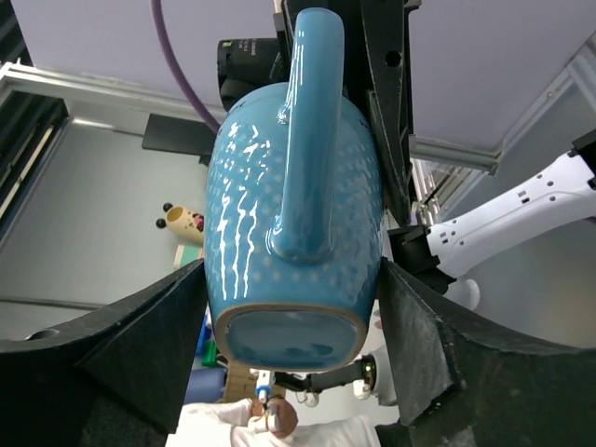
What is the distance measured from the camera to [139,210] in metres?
2.75

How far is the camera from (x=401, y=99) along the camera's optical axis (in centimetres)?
18.9

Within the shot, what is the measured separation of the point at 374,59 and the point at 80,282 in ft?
9.17

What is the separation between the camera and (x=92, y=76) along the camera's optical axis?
0.63 m

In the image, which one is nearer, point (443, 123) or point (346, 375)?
point (443, 123)

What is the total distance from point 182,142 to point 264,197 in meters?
0.74

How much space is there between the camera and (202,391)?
200.0 centimetres

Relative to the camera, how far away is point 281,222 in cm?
10.7

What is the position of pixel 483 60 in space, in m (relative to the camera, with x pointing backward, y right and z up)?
(-0.596, 0.293, 0.266)

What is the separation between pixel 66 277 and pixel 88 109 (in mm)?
1462

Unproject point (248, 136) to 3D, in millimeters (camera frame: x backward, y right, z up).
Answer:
(-135, -21, 31)

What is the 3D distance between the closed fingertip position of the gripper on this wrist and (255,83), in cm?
17.4

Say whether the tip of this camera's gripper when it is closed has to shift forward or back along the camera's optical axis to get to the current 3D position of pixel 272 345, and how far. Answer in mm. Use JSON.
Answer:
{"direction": "back", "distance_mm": 29}

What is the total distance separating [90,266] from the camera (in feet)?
8.22

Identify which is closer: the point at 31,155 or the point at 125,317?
the point at 125,317

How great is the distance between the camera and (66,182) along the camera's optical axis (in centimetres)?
279.2

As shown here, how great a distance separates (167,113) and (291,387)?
803 mm

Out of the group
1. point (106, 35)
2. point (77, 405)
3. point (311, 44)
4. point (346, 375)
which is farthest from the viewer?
point (346, 375)

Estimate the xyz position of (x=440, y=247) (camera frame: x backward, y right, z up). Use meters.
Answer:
(-0.469, 0.173, -0.033)

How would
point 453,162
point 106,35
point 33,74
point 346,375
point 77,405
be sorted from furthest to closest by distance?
point 346,375, point 453,162, point 33,74, point 106,35, point 77,405

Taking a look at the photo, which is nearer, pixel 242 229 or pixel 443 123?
pixel 242 229

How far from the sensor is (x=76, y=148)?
2.97 m

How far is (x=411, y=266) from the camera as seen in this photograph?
48.7 cm

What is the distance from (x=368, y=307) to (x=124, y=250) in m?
2.81

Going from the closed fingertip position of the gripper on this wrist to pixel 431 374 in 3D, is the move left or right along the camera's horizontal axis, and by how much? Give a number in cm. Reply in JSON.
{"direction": "right", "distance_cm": 3.5}

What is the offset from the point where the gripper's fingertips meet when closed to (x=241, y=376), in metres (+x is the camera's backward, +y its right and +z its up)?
(-1.862, -0.345, -0.836)

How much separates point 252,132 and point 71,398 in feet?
0.32
